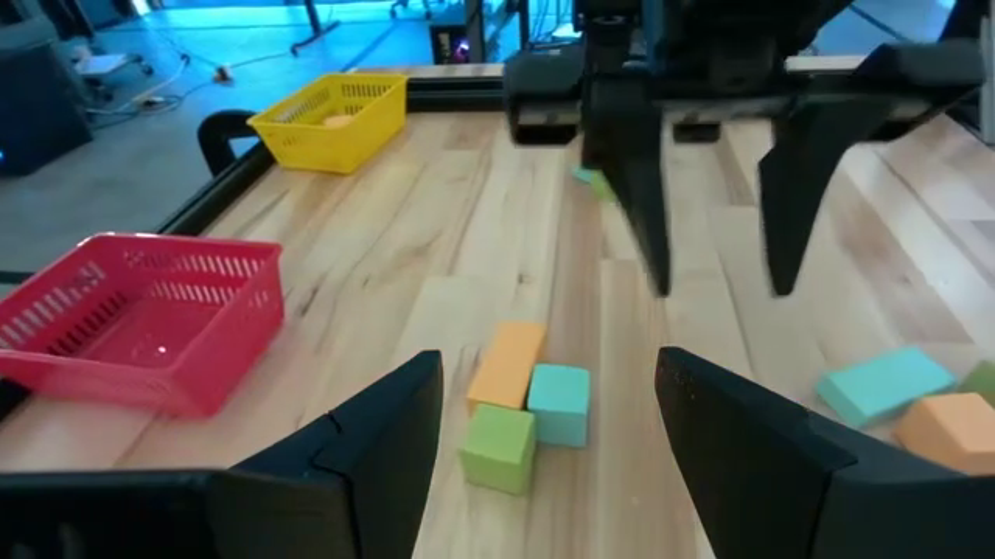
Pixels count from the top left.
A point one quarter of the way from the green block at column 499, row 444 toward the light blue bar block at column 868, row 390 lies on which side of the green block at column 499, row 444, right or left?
right

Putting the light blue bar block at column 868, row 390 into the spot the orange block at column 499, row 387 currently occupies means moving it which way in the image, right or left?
left

